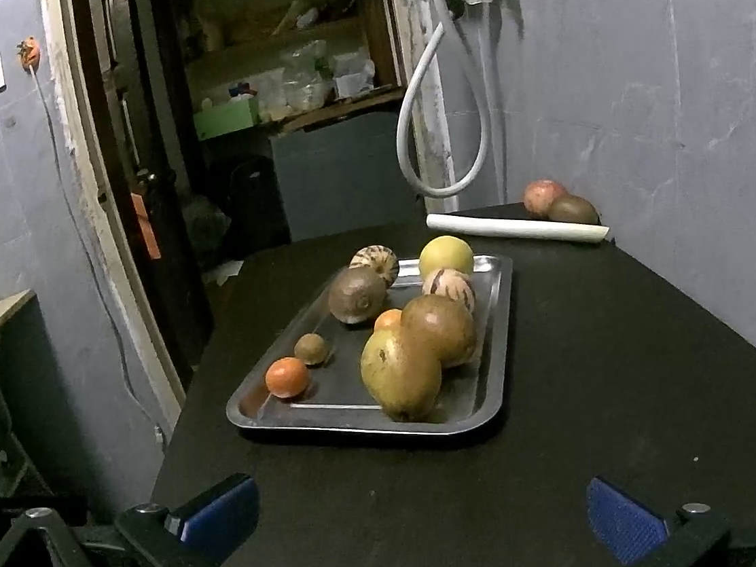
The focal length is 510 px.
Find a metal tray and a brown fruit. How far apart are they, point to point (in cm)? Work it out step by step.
Metal tray: at (335, 404), depth ≈ 38.1 cm
Brown fruit: at (437, 321), depth ≈ 37.0 cm
Difference in the image plane ≈ 9.8 cm
Depth difference = 38.1 − 37.0 = 1.1 cm
Distance = √(difference in the image plane² + depth difference²) = √(9.8² + 1.1²) = 9.9 cm
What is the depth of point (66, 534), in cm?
7.0
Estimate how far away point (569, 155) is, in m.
0.65
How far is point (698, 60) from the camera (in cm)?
33.2
